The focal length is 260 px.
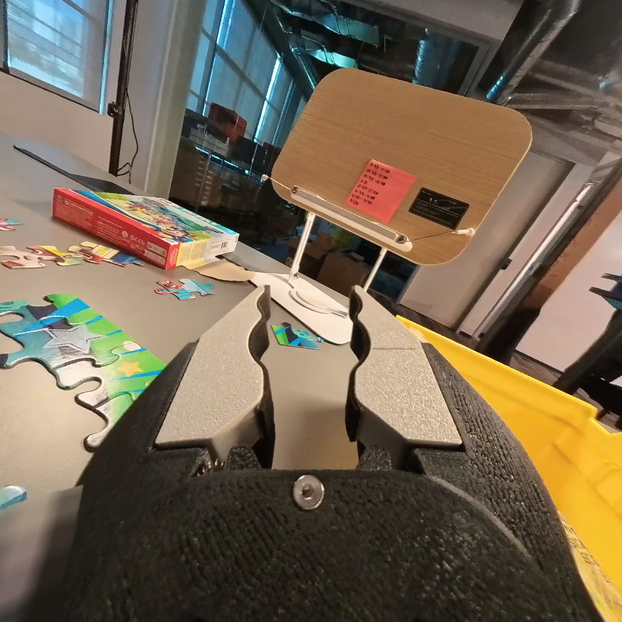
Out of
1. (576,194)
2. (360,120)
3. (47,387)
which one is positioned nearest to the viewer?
(47,387)

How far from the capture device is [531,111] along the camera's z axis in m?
2.903

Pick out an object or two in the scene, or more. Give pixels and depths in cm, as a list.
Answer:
- puzzle box [141, 222]: 37.4 cm
- wooden book stand [400, 161]: 39.3 cm
- table [67, 431]: 14.7 cm

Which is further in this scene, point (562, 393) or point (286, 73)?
point (286, 73)

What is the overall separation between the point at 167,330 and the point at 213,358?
7.91 inches

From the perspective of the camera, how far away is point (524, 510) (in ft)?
0.167

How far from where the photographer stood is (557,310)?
3649mm

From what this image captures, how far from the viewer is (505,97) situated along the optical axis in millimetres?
2594

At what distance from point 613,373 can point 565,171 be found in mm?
2582

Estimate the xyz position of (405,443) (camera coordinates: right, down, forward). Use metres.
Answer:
(0.023, 0.032, 0.062)

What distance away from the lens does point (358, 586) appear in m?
0.039

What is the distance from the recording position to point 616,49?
6.910 ft

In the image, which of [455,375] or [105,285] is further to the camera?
[105,285]

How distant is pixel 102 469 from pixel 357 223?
1.276ft

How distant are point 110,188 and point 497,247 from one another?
420.3 centimetres

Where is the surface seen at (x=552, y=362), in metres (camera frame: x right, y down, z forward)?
(3.606, 0.770, 3.891)

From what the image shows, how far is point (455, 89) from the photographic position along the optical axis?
3201mm

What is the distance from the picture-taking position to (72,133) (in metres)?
2.537
